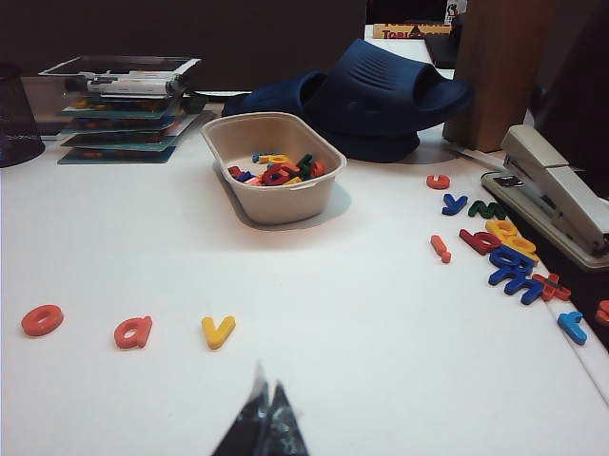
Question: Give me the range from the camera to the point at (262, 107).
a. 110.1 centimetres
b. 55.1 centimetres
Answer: b.

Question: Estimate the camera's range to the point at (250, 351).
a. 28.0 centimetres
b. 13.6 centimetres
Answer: a.

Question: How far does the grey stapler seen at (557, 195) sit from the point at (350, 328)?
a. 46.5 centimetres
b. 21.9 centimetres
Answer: b.

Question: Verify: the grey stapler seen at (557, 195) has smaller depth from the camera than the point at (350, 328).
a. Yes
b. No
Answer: b.

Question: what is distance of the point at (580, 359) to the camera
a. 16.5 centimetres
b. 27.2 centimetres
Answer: b.

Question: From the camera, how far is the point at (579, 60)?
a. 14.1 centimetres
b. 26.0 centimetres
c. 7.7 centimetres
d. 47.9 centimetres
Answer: d.

